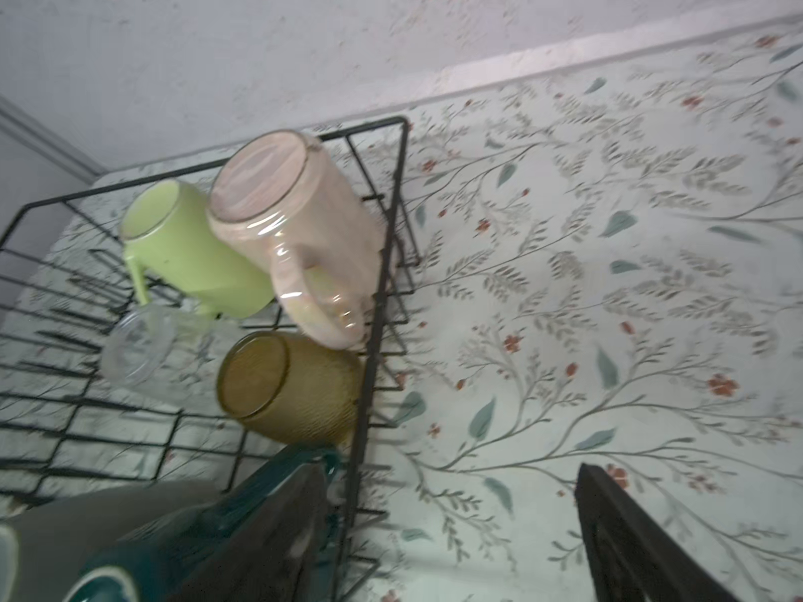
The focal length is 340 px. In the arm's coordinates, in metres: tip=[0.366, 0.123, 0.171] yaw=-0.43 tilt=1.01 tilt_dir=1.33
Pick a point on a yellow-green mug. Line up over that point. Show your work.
Yellow-green mug: pixel (169, 239)
Going straight down, the gripper lands at: (519, 495)
Error right in the image ≈ -0.230 m
Error up in the image ≈ 0.152 m
Image right, in the arm's axes = (cos(yaw), sin(yaw)) = (cos(-0.43), sin(-0.43)) = (0.909, -0.417)
Image up, in the arm's axes = (-sin(yaw), cos(yaw)) = (0.417, 0.909)
Move = error right · image right + error up · image up = -0.230 · (0.909, -0.417) + 0.152 · (0.417, 0.909) = (-0.146, 0.234) m
New position = tip + move = (0.366, 0.123) + (-0.146, 0.234) = (0.220, 0.357) m
Length of the move = √((-0.146)² + 0.234²) = 0.276 m
Lined up before moving (within 0.02 m)? 0.276 ≥ 0.02, so no
